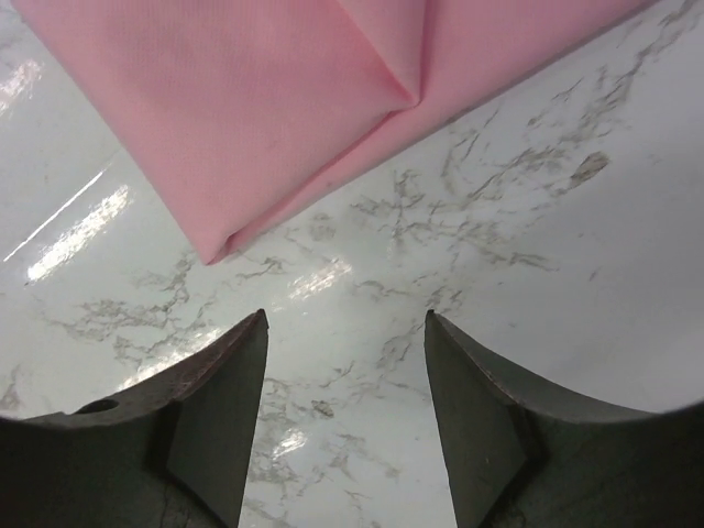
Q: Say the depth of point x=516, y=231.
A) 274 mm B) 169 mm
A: B) 169 mm
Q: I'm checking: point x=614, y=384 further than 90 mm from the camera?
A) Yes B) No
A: A) Yes
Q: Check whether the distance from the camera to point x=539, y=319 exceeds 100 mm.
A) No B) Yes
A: B) Yes
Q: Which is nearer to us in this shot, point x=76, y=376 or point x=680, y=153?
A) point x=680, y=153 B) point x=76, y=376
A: A) point x=680, y=153
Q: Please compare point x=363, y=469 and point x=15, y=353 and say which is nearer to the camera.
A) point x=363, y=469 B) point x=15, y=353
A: A) point x=363, y=469
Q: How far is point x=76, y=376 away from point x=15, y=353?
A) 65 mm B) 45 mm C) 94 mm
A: B) 45 mm
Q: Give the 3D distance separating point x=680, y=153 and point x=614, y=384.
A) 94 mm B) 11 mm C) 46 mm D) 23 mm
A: A) 94 mm
